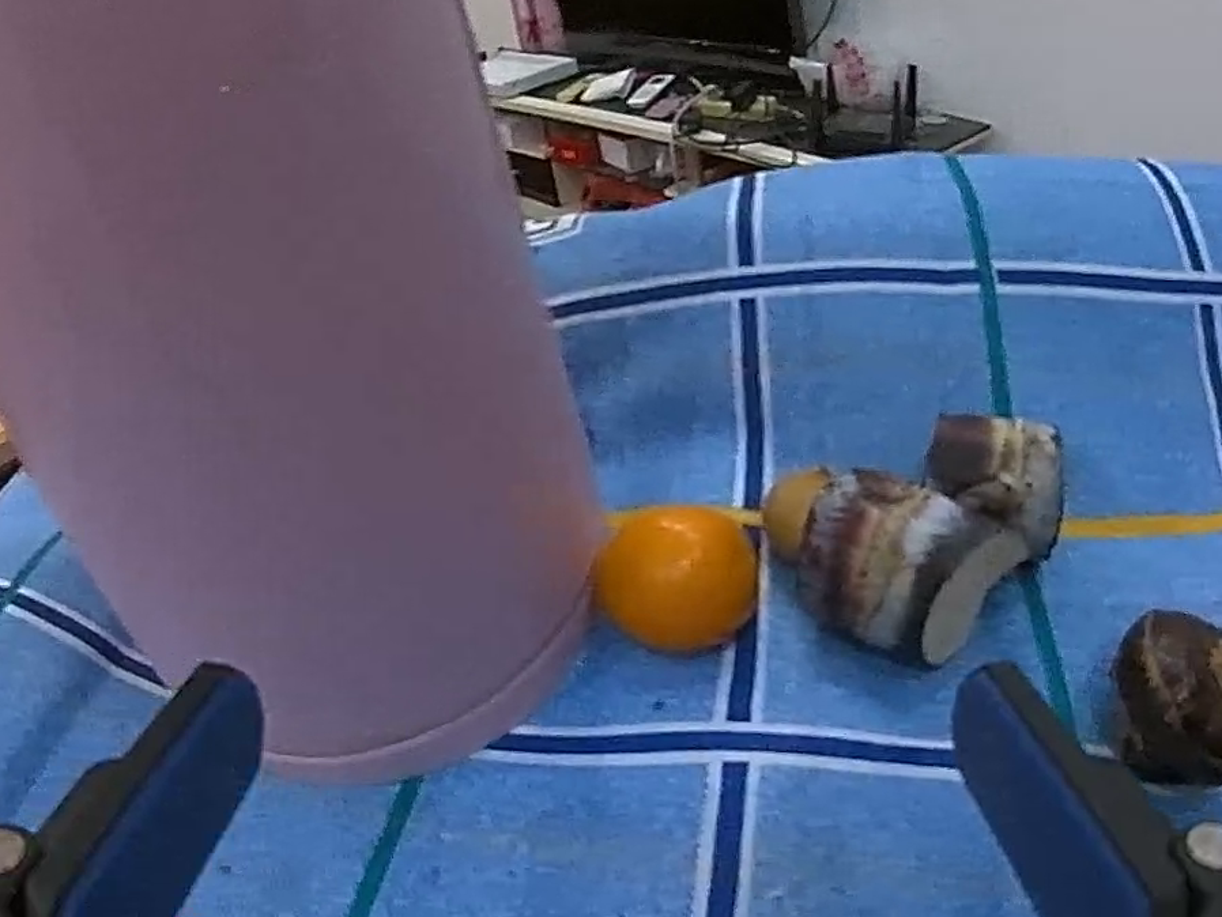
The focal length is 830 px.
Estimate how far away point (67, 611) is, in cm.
21.5
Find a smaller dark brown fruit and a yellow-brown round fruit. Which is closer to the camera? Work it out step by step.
Smaller dark brown fruit: pixel (1191, 697), depth ≈ 13.1 cm
Yellow-brown round fruit: pixel (678, 569), depth ≈ 18.6 cm
Compare the depths: 13.1 < 18.6
Closer: smaller dark brown fruit
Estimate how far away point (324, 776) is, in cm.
18.1
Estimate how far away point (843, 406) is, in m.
0.242
